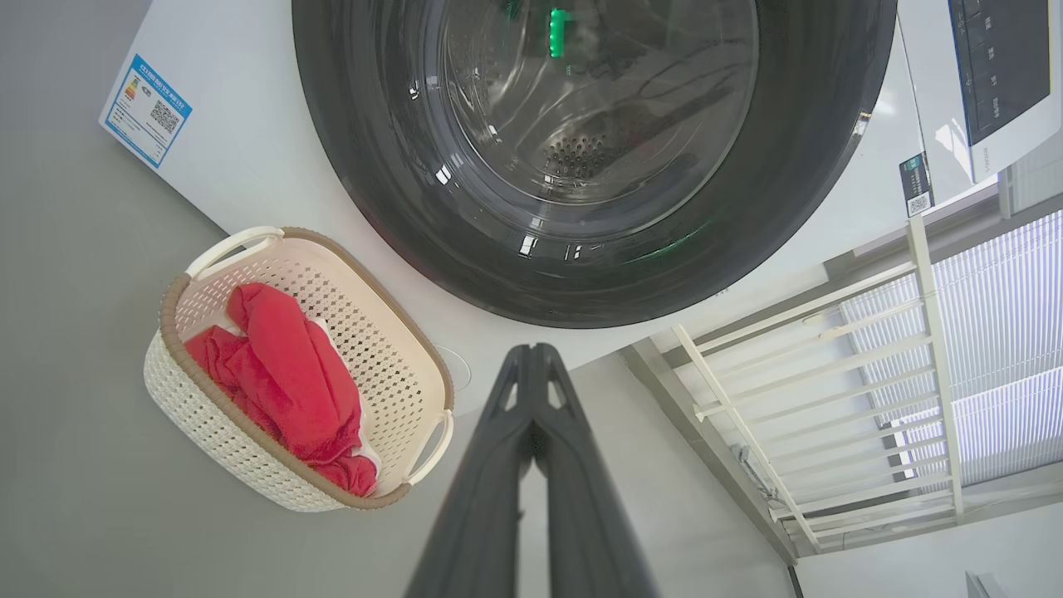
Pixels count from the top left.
Input: distance from camera to the basket at (x=296, y=260) (millimetres)? A rough figure will do.
Output: Approximately 471 mm.
Input: Tell me if the basket at (x=296, y=260) is wider than 140 mm.
Output: yep
